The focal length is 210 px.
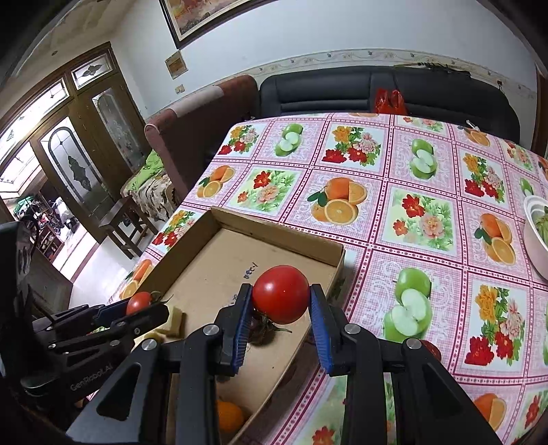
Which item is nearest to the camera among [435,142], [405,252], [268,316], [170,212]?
[268,316]

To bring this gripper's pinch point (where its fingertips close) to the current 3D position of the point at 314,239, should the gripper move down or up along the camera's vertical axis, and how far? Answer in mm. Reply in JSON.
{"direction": "up", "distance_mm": 33}

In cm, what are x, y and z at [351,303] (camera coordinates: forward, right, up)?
(19.3, 7.1, -6.8)

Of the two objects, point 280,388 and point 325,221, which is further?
point 325,221

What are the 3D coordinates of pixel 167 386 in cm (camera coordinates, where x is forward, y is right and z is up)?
(5.8, -4.4, -5.9)

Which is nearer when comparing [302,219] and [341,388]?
[341,388]

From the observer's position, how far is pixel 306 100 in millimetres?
1192

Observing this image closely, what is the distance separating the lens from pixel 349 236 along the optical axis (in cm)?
24.5

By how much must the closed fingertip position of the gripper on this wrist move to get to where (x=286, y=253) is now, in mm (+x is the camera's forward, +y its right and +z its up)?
(122, 7, 15)

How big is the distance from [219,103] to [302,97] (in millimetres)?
572

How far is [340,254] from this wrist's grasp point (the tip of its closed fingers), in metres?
0.094

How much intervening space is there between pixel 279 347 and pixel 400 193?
252 mm

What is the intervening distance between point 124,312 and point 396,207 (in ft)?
1.095

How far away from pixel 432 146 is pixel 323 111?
1.129 metres

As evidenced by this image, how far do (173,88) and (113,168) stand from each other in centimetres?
135.1

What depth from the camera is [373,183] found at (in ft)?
0.927

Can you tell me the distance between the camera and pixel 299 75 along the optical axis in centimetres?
115.8

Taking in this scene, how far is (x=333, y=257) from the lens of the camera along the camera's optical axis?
0.693 ft

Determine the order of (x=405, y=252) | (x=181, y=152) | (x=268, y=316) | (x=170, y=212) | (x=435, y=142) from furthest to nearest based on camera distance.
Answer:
(x=170, y=212)
(x=181, y=152)
(x=435, y=142)
(x=405, y=252)
(x=268, y=316)

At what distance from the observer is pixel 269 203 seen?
0.317m

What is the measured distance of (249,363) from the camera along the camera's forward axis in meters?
0.172

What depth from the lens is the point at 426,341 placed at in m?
0.138

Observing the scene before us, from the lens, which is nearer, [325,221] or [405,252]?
[405,252]

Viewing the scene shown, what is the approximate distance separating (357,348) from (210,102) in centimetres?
150.5

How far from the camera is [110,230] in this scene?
1432 millimetres

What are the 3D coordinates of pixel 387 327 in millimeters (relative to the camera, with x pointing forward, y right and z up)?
(166, 102, -86)

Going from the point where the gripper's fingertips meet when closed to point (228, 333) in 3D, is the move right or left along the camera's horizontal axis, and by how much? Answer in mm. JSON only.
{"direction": "left", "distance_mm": 22}
